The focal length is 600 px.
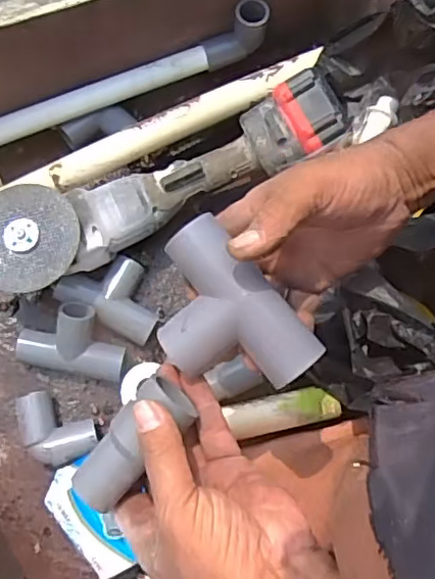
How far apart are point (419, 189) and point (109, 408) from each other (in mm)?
357

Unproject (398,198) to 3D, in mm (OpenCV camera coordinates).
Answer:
(116, -60, 388)

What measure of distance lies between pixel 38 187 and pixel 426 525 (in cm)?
43.2

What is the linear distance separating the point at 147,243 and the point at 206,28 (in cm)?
22.9

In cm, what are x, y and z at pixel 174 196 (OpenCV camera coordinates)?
(-4.2, -9.1, 56.0)

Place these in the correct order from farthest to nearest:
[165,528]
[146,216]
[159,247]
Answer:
[159,247], [146,216], [165,528]

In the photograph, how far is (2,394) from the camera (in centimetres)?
58.1

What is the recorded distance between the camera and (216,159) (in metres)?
0.565

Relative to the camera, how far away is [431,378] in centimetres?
27.9

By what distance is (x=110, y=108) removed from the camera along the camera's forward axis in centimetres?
60.2

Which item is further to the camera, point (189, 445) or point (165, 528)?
point (189, 445)

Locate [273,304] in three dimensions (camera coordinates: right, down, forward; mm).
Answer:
(34, 8, 380)

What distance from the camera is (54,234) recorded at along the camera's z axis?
51.7cm

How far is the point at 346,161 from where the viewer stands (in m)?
0.373

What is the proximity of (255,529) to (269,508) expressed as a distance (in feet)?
0.073

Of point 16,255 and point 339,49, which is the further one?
point 339,49

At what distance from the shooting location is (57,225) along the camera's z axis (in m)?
0.519

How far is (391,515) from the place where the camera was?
0.740 ft

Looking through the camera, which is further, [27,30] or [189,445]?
[27,30]

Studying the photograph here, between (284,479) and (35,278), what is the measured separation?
27.8 cm

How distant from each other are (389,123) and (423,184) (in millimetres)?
202

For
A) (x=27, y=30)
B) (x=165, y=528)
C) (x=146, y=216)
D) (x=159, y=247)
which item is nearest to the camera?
(x=165, y=528)

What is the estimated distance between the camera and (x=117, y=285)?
0.575m
